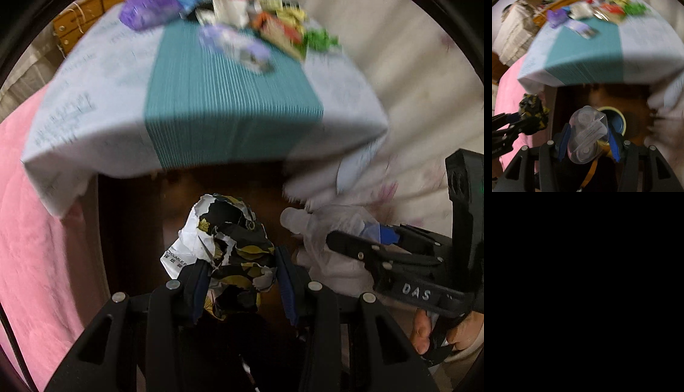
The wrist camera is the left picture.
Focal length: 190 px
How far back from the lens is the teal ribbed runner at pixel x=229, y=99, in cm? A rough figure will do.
The teal ribbed runner at pixel x=229, y=99 sits about 19 centimetres away.
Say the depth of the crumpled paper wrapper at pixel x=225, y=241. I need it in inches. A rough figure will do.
4 inches.
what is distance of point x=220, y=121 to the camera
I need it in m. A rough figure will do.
Estimated at 0.19 metres.
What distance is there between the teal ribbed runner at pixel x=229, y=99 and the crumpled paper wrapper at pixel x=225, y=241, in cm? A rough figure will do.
16 centimetres
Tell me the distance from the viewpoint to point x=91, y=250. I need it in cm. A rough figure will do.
Around 33 centimetres.
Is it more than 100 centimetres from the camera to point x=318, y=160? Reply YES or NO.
NO.
